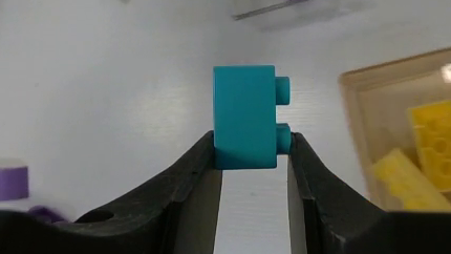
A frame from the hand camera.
Would tapping the amber tub at <398, 86> from the right move it closer to the middle of the image? -> Yes
Which side edge of the image is the amber tub at <398, 86> close to, right or left? -> Right
